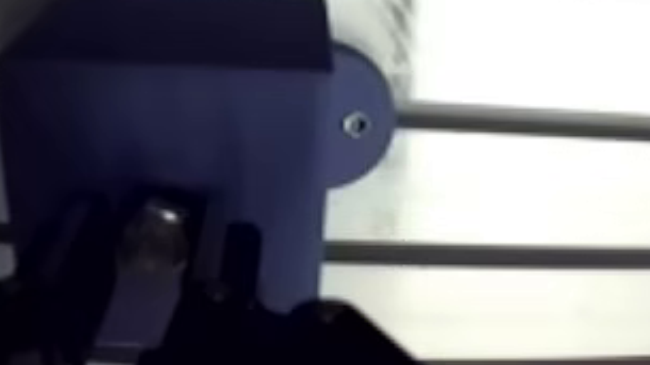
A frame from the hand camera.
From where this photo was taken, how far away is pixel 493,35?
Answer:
0.237 m.
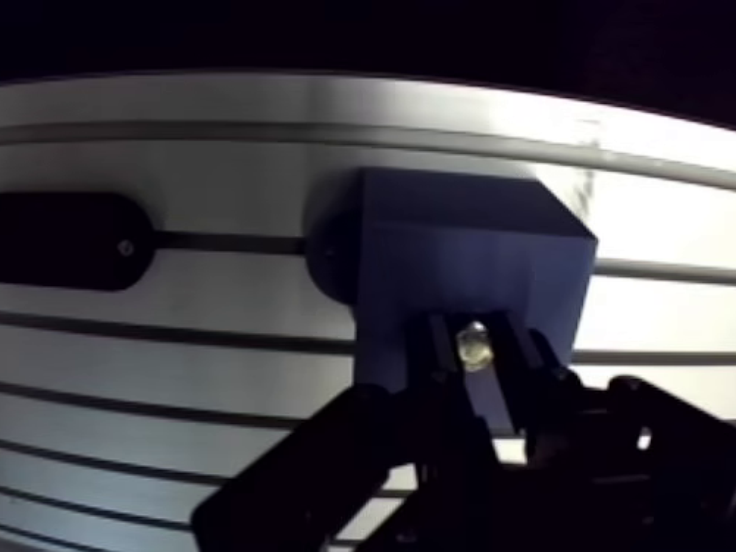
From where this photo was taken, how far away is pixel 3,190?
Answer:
0.231 m.
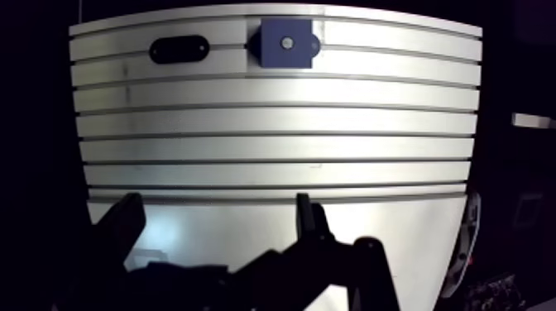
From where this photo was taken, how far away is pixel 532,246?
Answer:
1.816 m.
